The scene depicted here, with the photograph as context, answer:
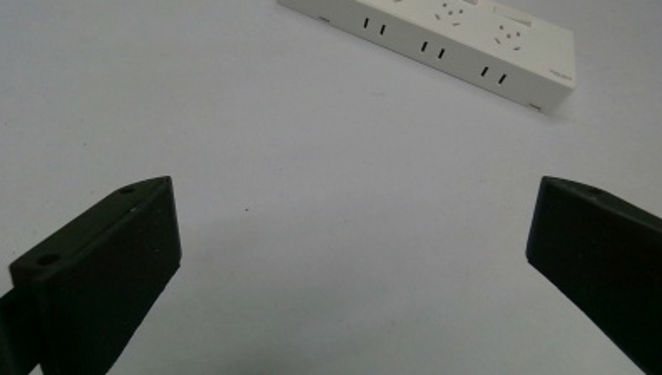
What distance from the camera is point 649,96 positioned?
291 millimetres

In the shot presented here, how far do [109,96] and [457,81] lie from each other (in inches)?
8.39

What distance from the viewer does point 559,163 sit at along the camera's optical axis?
218mm

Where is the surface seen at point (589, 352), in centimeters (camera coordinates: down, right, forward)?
(6.7, 10.5, 14.8)

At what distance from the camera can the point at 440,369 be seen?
0.434 ft

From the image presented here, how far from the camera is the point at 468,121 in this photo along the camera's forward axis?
226 mm

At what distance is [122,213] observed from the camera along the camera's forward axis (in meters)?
0.072

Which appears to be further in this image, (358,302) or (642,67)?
(642,67)

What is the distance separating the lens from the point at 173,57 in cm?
21.0

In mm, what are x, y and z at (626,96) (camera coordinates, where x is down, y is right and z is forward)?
(-72, 231, 283)

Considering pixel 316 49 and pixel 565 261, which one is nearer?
pixel 565 261

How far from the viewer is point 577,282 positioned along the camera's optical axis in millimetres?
81

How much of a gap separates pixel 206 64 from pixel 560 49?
0.241 meters

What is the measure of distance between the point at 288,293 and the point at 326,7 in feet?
0.680

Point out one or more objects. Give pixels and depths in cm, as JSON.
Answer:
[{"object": "power strip", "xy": [443, 29], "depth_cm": 24.1}]

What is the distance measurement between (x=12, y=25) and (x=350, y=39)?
7.90 inches

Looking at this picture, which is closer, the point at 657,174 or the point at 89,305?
the point at 89,305

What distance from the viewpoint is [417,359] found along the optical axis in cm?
13.3
